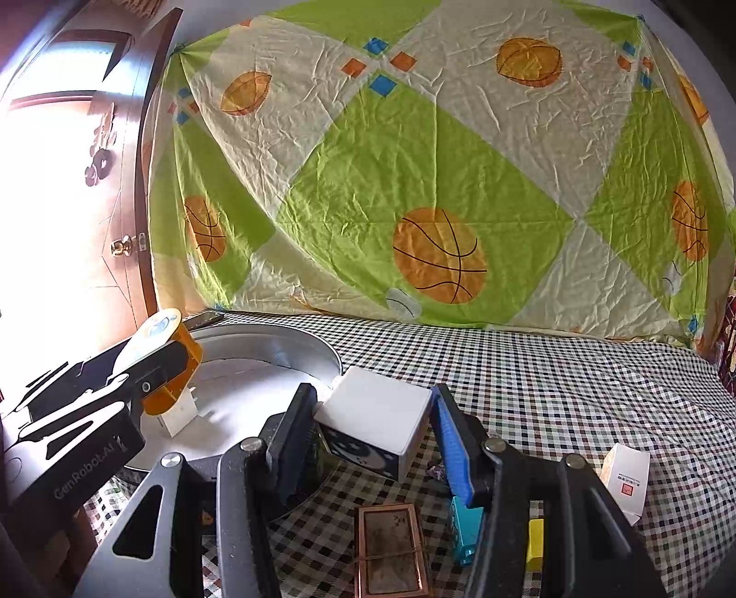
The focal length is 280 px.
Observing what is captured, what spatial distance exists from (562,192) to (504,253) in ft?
0.484

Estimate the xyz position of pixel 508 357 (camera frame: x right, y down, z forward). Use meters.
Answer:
(0.197, 0.059, 0.372)

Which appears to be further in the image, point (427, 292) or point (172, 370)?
point (427, 292)

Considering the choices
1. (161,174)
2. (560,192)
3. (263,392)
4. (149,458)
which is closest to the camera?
(149,458)

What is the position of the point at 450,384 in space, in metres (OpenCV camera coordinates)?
(0.094, 0.081, 0.321)

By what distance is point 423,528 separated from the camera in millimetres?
147

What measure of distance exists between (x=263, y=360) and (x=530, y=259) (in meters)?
0.427

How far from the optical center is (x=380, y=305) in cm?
51.7

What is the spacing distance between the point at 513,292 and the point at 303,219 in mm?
386

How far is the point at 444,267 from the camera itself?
43.9 centimetres

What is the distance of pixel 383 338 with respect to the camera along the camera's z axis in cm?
45.3

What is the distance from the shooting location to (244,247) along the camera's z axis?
0.541 meters

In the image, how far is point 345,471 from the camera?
0.663 feet

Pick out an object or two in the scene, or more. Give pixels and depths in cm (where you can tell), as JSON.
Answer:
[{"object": "small white carton", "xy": [628, 479]}, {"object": "copper-framed tile", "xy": [391, 548], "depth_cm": 12.2}, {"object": "teal block", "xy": [465, 529], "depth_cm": 11.8}, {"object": "white box", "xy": [377, 414], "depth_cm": 10.1}, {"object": "checkered desk", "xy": [575, 382], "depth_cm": 29.5}, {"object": "yellow block", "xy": [535, 543]}]

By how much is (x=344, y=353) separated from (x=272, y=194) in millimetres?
330

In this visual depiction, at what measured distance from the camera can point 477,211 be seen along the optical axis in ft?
1.290

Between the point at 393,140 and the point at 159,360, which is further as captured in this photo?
the point at 393,140

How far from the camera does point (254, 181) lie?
0.480 m
